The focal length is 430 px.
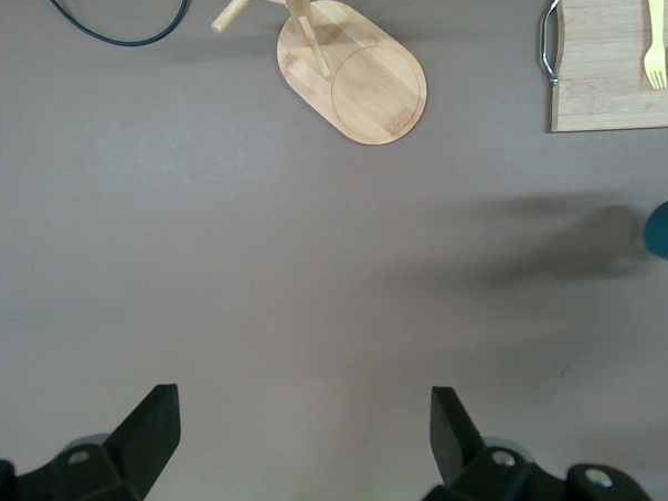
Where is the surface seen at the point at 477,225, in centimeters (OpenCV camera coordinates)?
(20.7, -3.6, 61.7)

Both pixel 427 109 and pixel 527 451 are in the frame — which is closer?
pixel 427 109

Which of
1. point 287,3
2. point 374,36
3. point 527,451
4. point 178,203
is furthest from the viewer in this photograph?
point 527,451

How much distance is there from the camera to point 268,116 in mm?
594

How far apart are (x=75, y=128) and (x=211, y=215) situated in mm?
226

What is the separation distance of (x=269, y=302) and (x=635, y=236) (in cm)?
54.2

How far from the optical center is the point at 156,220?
0.620m

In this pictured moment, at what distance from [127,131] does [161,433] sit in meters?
0.567

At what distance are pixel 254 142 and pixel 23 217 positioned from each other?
360 millimetres

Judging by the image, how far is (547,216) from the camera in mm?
614

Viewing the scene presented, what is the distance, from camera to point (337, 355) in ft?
2.141

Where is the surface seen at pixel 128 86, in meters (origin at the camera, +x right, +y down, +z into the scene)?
(-0.285, -0.228, 0.588)

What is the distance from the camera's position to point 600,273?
62.7cm

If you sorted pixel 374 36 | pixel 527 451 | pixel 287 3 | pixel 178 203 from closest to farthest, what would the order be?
pixel 287 3, pixel 374 36, pixel 178 203, pixel 527 451

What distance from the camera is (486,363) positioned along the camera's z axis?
25.69 inches

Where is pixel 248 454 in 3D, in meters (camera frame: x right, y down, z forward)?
(-0.137, 0.327, 0.683)

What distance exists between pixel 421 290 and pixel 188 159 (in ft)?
1.267

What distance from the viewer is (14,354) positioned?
2.158 ft

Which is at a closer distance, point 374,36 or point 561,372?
point 374,36

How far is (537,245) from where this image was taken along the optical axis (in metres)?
0.621

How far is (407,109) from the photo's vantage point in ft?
1.908

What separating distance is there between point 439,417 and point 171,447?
90 mm
